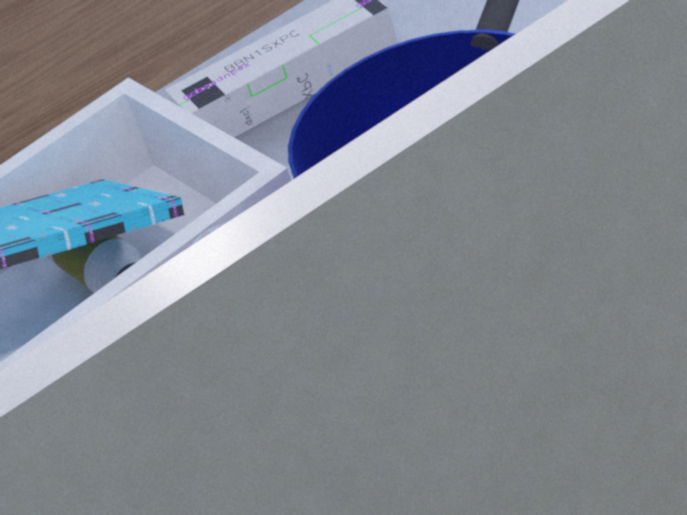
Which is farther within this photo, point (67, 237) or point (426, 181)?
point (67, 237)

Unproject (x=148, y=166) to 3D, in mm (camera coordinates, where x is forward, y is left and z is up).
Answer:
(1392, 154, 71)

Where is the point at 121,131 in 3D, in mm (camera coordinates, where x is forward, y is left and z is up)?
(1361, 171, 97)

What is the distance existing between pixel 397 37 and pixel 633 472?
0.70 m

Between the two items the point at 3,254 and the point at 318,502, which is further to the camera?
the point at 3,254

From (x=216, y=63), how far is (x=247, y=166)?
192 millimetres

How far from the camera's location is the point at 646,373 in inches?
30.87

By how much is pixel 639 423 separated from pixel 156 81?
224.3 centimetres

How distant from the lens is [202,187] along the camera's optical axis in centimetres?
134.0

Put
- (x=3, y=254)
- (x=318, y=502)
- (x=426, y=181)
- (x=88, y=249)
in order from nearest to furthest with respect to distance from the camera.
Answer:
(x=426, y=181), (x=318, y=502), (x=3, y=254), (x=88, y=249)

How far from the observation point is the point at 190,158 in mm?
1323

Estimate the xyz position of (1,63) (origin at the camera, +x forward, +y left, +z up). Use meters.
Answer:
(3.133, 0.606, 0.345)

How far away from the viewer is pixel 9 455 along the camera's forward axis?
59.5 centimetres

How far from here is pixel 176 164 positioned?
4.440 ft

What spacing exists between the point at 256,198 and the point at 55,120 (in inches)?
70.63

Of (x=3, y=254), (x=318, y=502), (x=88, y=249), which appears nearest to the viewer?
(x=318, y=502)

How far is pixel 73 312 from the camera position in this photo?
46.02 inches

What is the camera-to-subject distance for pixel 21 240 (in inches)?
45.89

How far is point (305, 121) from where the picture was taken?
120.5cm

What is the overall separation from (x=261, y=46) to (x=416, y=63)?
0.20 m

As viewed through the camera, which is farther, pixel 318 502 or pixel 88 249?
pixel 88 249

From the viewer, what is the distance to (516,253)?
0.70m

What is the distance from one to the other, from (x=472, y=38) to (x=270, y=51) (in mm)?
232
